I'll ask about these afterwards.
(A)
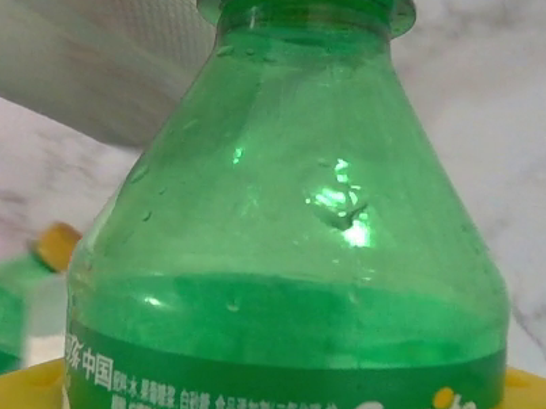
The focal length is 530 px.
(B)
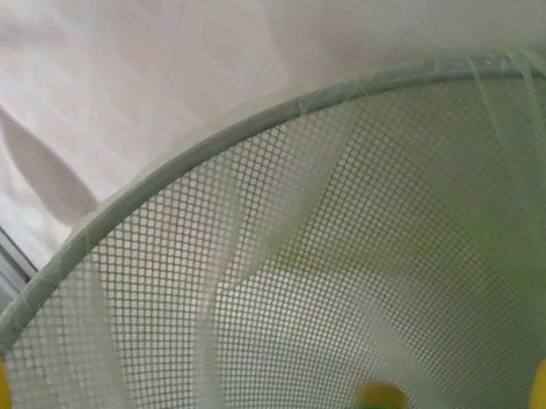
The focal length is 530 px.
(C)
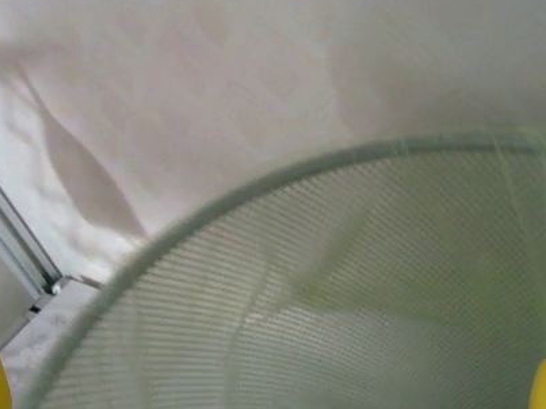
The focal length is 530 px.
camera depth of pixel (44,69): 40 cm
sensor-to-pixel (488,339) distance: 28 cm
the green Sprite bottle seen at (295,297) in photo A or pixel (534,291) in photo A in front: the green Sprite bottle seen at (295,297) in photo A
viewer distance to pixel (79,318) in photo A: 6 cm
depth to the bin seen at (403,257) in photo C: 26 cm
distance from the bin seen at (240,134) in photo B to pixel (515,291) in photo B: 13 cm
